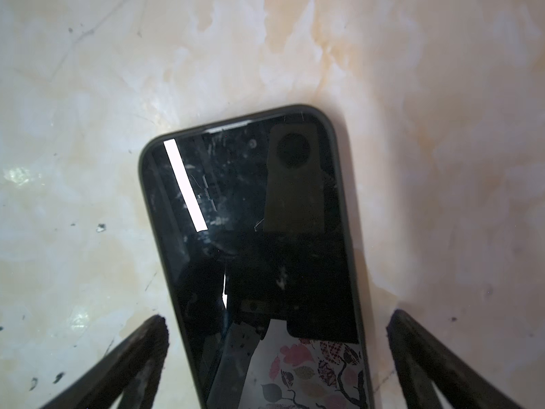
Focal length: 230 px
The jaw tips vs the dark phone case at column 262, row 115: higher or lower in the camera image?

lower

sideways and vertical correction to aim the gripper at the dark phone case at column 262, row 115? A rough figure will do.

left 0.00 meters and up 0.07 meters

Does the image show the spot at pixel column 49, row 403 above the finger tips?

no

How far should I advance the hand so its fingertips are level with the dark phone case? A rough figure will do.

0.02 meters

